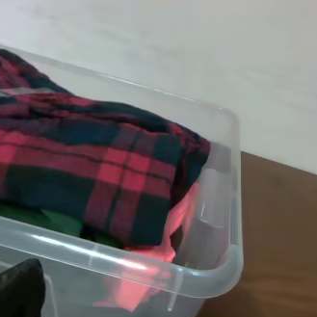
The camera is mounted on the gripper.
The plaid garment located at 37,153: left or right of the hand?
left
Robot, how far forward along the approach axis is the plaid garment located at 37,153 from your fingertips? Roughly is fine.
11cm
